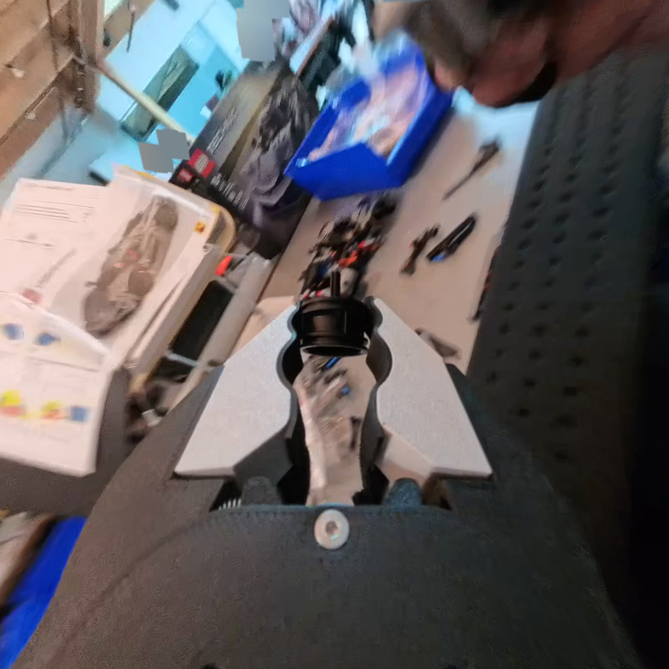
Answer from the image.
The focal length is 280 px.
Prompt: How much more distant from the viewpoint is point (x=38, y=61) than point (x=522, y=470)? Use cm. Roughly is fine. Spell it out.
Response: four hundred forty-four centimetres

Prompt: Next: point (x=641, y=486) or point (x=35, y=406), which is closer to the camera?
Response: point (x=641, y=486)

Prompt: Judging from the image, how far is point (x=597, y=464) from point (x=35, y=406)? Use cm. Roughly is fine. Spell it out.
Response: sixty-three centimetres

